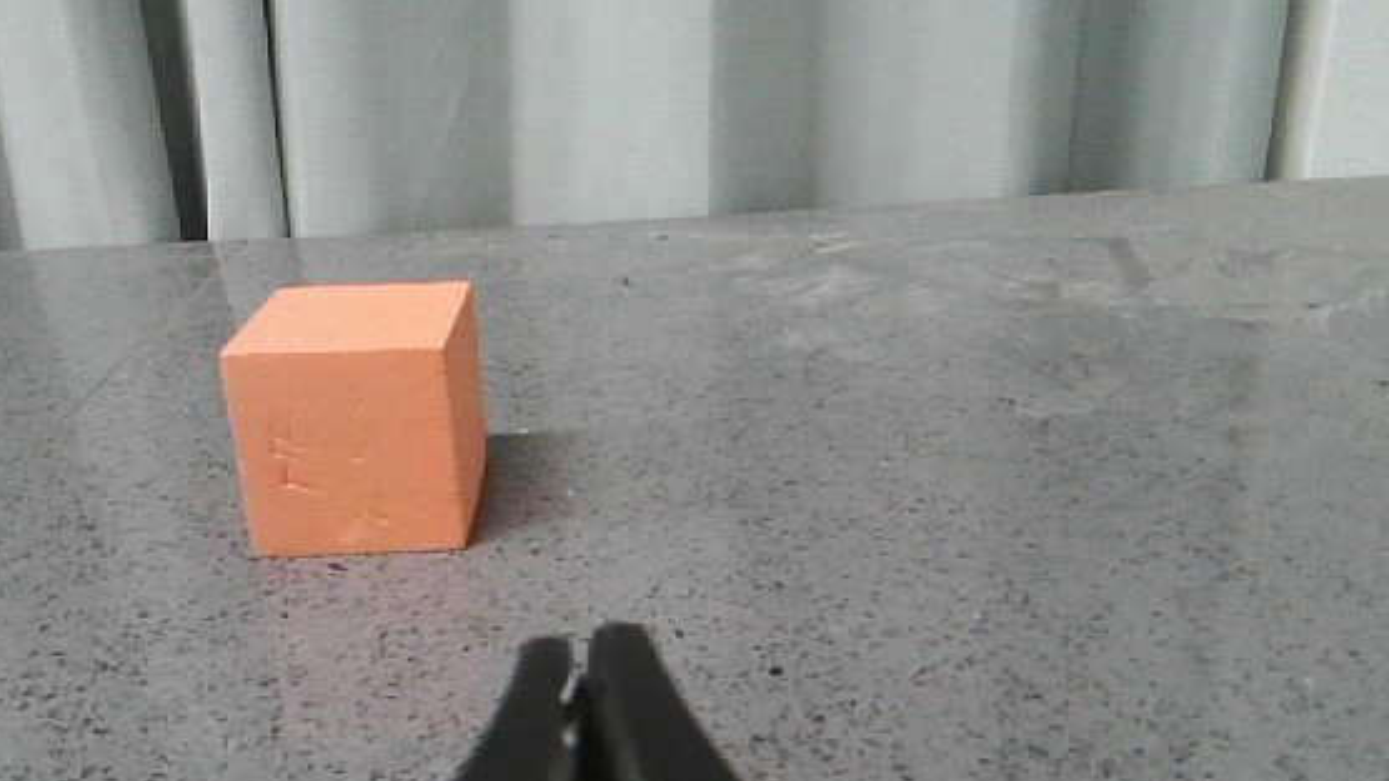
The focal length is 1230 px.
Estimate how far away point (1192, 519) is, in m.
0.337
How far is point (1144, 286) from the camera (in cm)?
51.9
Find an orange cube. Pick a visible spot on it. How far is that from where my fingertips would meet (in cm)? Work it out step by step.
Where the fingertips would meet: pixel (611, 727), depth ≈ 11.7 cm
Orange cube: pixel (351, 421), depth ≈ 33.1 cm
Ahead = object depth - fingertip depth = 33.1 - 11.7 = 21.4 cm
Right of the fingertips ≈ -6.4 cm
Down from the fingertips ≈ -2.3 cm
Total distance = √(ahead² + right² + down²) = √(21.4² + (-6.4)² + (-2.3)²) = 22.5 cm
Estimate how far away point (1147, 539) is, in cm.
32.9
